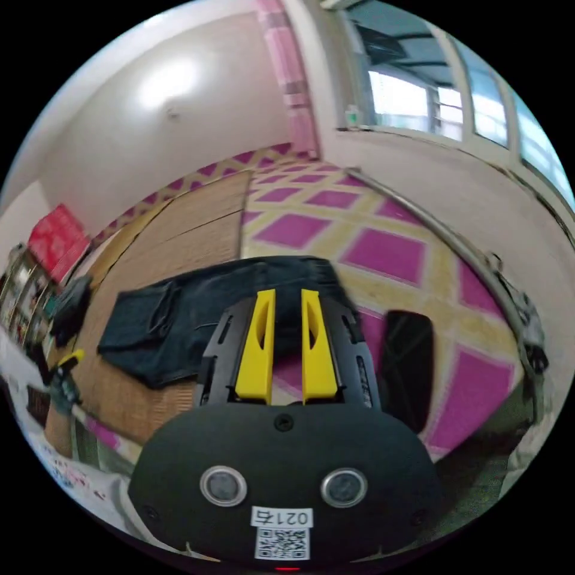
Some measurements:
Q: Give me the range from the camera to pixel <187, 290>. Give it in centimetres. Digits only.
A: 39.8
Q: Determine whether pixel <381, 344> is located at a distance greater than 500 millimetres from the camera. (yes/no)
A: No
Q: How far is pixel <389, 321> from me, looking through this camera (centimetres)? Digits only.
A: 25.3
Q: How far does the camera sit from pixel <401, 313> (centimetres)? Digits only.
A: 24.7
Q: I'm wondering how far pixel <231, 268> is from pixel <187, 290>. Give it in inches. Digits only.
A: 5.3
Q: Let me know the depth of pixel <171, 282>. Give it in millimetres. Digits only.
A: 419
